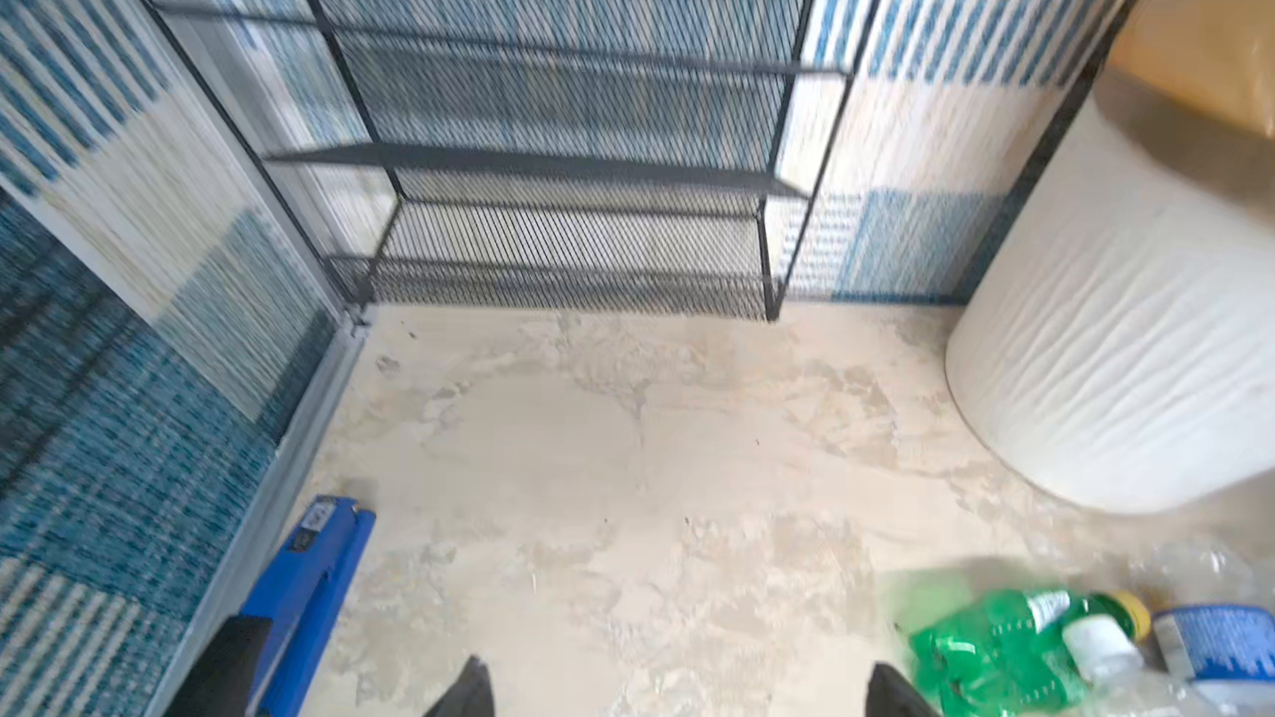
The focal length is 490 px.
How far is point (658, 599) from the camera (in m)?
0.340
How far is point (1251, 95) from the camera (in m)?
0.221
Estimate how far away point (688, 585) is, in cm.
34.6
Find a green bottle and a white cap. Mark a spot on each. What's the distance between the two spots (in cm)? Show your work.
Green bottle: at (996, 668), depth ≈ 28.8 cm
White cap: at (1104, 652), depth ≈ 29.0 cm
Gap in the image plane ≈ 6.5 cm
Depth gap = 29.0 - 28.8 = 0.2 cm
Straight-line distance = sqrt(gap in the image plane^2 + depth gap^2) = sqrt(6.5^2 + 0.2^2) = 6.5 cm
